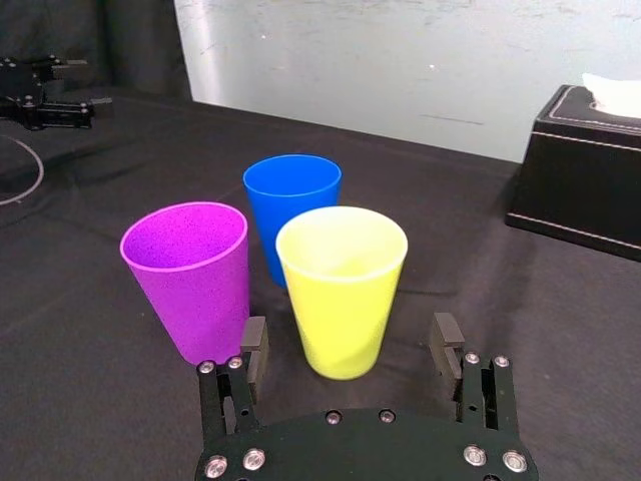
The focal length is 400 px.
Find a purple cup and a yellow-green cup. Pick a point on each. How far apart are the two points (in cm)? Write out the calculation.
Purple cup: pixel (191, 281), depth ≈ 18.2 cm
Yellow-green cup: pixel (341, 291), depth ≈ 16.7 cm
Gap across the image ≈ 6.8 cm
Depth gap = 18.2 - 16.7 = 1.5 cm
Straight-line distance = √(gap across the image² + depth gap²) = √(6.8² + 1.5²) = 7.0 cm
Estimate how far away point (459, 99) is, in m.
0.708
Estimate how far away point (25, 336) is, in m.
0.256
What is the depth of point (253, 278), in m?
0.300
